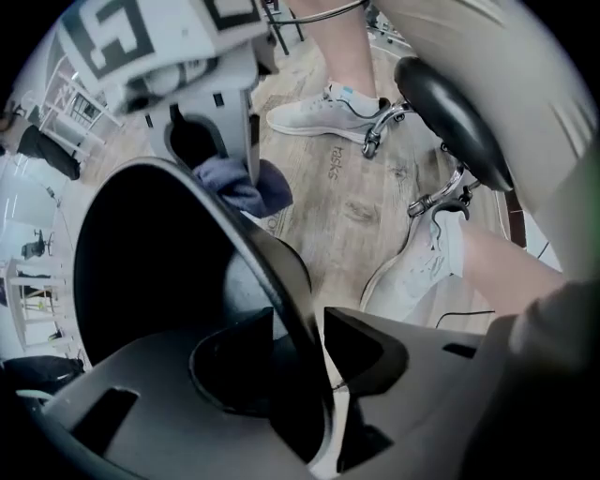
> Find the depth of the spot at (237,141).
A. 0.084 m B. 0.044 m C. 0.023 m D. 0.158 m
A.
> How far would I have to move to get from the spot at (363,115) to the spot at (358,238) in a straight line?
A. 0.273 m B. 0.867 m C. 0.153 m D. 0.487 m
A.
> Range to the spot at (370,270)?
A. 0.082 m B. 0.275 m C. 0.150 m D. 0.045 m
B.
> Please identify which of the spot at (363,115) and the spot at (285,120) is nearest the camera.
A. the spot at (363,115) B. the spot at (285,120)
A.
